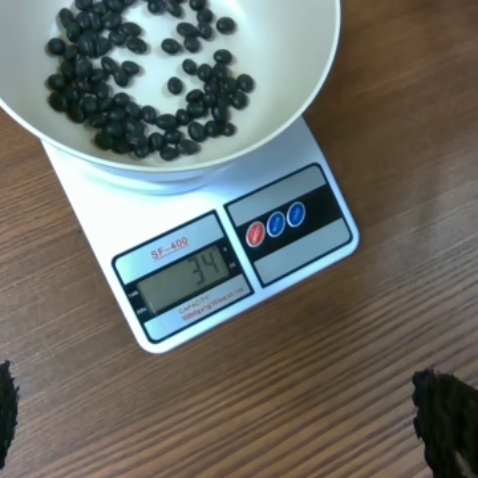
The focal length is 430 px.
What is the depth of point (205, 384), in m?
0.26
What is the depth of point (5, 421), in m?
0.09
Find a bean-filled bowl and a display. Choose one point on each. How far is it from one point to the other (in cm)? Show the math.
Bean-filled bowl: pixel (154, 85), depth: about 24.6 cm
Display: pixel (199, 271), depth: about 25.4 cm
Offset across the image: about 11.0 cm
Depth offset = 25.4 - 24.6 = 0.8 cm
Straight-line distance = sqrt(offset across the image^2 + depth offset^2) = sqrt(11.0^2 + 0.8^2) = 11.0 cm
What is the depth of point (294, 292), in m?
0.28
